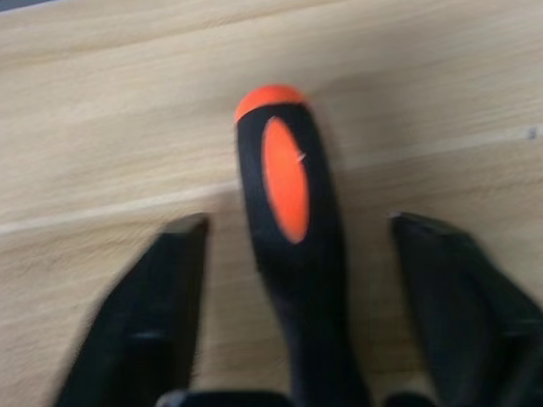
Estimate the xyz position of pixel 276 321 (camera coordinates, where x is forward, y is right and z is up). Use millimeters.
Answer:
(108, 1, -31)

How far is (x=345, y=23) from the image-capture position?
14.4 cm

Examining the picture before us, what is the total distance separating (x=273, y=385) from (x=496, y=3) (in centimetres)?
14.3

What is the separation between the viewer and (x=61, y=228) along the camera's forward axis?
12.9 cm

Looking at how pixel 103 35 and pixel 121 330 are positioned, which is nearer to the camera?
pixel 121 330

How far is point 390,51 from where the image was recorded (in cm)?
13.7

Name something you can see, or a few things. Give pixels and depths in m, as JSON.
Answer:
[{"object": "slim screwdriver", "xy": [289, 210], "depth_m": 0.099}]

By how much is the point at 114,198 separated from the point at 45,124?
4.4cm

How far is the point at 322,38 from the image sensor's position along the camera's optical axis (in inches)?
5.63

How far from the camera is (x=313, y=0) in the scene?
0.489 feet

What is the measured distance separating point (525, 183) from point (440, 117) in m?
0.031

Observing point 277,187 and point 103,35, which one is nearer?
point 277,187

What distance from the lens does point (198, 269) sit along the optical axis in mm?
103

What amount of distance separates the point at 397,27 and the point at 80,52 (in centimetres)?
11.9

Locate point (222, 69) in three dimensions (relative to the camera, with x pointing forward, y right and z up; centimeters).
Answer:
(14.4, -1.8, 4.8)

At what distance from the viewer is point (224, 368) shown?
0.104m

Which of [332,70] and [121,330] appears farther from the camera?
[332,70]

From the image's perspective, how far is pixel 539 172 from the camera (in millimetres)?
115
